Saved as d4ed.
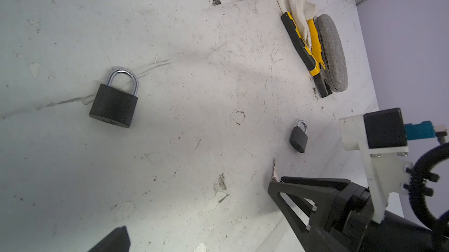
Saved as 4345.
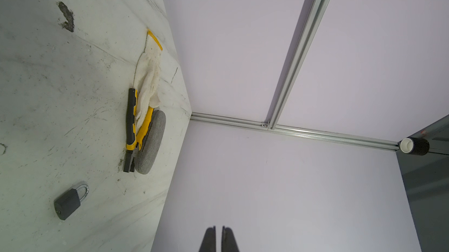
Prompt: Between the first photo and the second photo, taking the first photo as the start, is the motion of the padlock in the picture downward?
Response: yes

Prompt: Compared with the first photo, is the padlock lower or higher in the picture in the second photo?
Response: lower

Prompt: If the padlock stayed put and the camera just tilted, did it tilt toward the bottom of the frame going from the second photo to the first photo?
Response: yes

